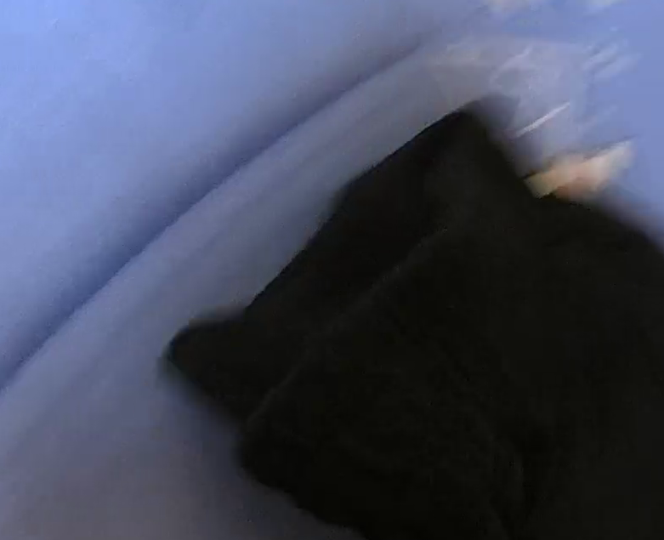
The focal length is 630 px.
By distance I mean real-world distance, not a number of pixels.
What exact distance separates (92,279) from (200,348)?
38 mm

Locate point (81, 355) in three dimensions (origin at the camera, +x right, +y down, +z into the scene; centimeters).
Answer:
(-7.1, 2.0, 16.7)

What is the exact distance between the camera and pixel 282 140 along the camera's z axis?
21.7 cm

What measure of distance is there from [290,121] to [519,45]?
14.1 centimetres

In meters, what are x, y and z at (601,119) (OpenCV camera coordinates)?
(0.140, -0.087, 0.317)

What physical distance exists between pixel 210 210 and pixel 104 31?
73 millimetres

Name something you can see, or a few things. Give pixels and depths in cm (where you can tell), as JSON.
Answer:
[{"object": "blue bed sheet", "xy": [60, 172], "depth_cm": 17.6}, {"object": "black pants", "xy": [477, 360]}]

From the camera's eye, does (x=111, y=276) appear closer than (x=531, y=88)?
Yes

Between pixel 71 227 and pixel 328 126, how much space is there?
9.8 cm

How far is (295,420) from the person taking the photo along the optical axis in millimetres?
151

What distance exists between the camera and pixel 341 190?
22.3 cm

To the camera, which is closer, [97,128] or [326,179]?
[97,128]

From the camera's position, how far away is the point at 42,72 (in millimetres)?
179

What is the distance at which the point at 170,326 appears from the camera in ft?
0.597

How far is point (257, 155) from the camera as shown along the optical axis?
21.0 cm

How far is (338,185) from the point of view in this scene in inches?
8.79

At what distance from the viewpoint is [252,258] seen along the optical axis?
20.0 cm

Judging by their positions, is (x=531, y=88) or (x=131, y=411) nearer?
(x=131, y=411)
